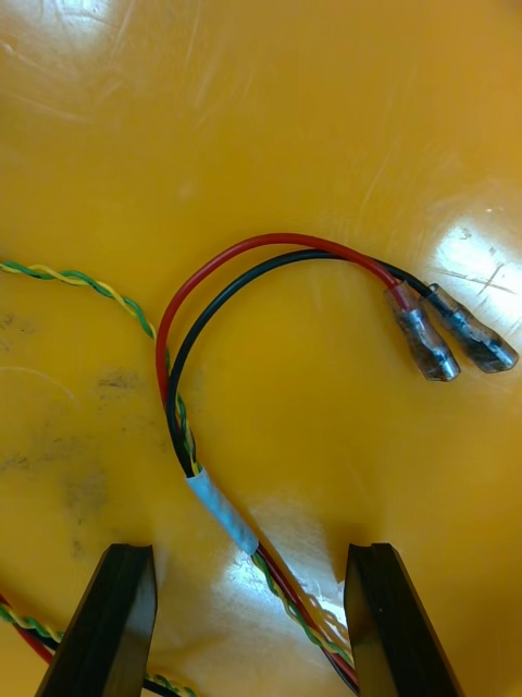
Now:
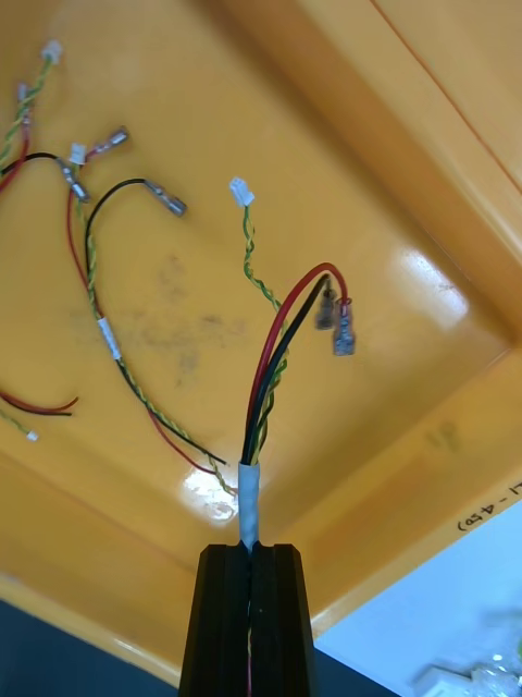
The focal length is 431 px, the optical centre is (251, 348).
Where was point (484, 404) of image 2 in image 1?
out of view
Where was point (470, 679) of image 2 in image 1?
out of view
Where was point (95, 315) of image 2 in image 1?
out of view
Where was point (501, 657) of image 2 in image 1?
out of view
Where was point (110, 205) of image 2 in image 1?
out of view
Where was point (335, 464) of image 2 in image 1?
[472, 663]
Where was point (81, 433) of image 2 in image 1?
out of view
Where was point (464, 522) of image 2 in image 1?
out of view
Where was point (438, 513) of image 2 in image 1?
out of view
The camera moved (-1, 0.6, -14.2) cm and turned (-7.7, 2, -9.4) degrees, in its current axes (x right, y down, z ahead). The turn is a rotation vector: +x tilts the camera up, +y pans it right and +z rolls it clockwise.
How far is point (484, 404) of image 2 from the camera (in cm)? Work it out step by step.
Match in image 1: out of view, so can't triangulate
Depth by eye: about 23.7 cm
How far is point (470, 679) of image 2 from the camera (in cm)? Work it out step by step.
Match in image 1: out of view, so can't triangulate
Depth by eye: about 38.6 cm
